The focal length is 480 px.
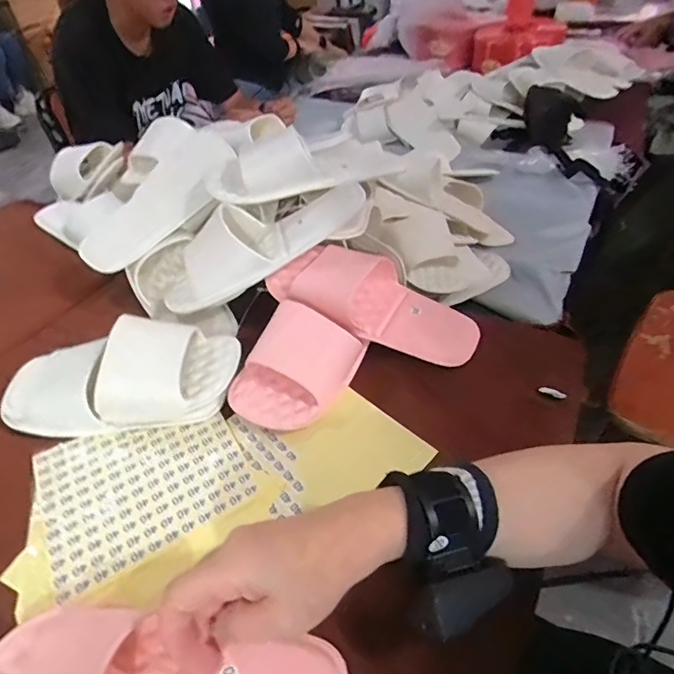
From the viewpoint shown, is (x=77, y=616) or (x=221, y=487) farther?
(x=221, y=487)

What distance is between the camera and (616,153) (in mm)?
986

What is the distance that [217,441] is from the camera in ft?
1.454

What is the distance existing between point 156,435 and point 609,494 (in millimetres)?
379

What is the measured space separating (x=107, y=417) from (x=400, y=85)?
134.2 centimetres

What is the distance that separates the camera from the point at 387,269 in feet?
1.723

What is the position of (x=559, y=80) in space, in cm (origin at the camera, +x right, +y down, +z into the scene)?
(58.3, -67.4, 125.2)

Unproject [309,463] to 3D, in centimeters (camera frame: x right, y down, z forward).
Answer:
(-2.4, 11.1, 41.9)

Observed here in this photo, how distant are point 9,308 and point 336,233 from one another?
43.1 centimetres

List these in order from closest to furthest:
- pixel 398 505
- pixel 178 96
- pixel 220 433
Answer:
pixel 398 505 < pixel 220 433 < pixel 178 96

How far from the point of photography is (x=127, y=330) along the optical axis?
18.51 inches

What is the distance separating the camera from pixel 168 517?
15.47 inches

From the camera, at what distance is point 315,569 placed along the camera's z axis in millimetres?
263

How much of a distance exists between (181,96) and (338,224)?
1.234m

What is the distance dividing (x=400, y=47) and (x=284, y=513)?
1.965 metres

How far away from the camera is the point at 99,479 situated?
1.406 feet

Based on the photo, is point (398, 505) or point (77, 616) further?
point (77, 616)

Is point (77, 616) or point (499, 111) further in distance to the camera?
point (499, 111)

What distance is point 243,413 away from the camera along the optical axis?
44.5 centimetres

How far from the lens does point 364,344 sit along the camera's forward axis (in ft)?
1.647

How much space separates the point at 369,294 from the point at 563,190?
62.8 centimetres

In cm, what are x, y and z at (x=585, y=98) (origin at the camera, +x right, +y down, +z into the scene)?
(64.2, -61.6, 123.4)

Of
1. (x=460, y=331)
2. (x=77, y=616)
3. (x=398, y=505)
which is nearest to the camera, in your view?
(x=398, y=505)
